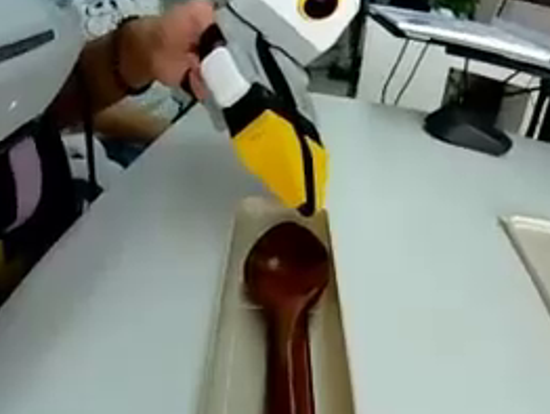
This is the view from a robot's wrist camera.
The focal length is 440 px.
the spot at pixel (181, 255) camera distance:
24 centimeters.
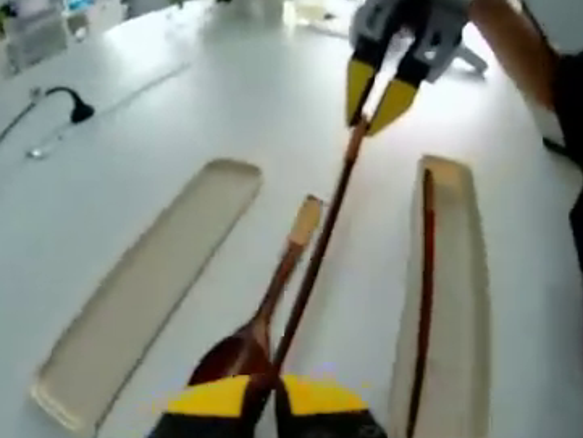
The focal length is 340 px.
the spot at pixel (4, 219) camera distance:
25 centimeters.
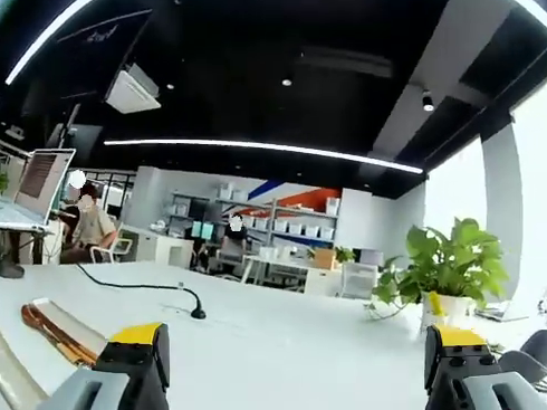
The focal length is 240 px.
the spot at pixel (172, 314) camera distance:
48 centimeters.
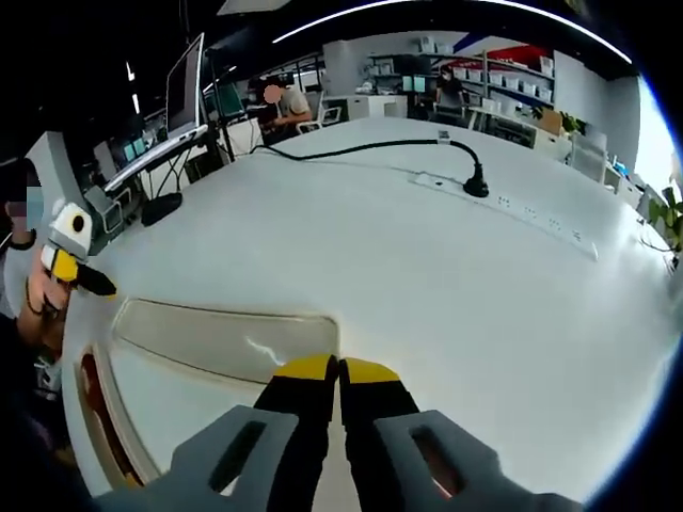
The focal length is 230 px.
the spot at pixel (406, 239) camera distance:
21 centimeters.
